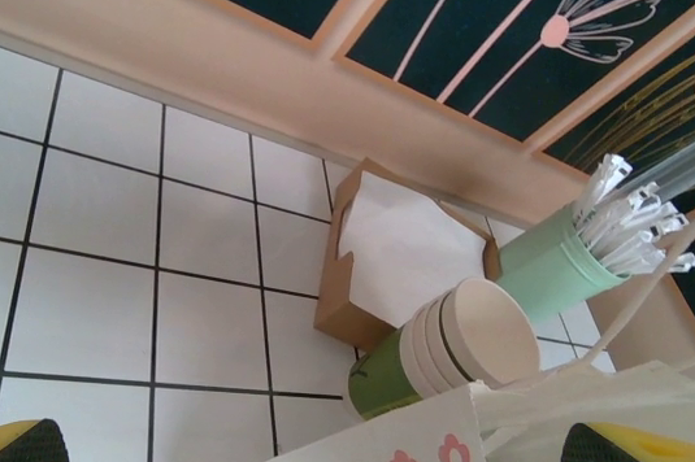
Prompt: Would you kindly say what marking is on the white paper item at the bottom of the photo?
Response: Pink flower shapes

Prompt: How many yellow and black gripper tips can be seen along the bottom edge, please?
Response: Two gripper tips

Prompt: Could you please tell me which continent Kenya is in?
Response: Kenya is in Africa.

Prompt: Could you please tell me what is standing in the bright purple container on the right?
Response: The container is actually pale mint green, and it holds a bunch of thin, white-wrapped items.

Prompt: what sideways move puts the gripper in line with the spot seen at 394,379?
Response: 0.066 meters to the right

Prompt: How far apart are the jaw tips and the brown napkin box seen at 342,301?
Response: 0.370 meters

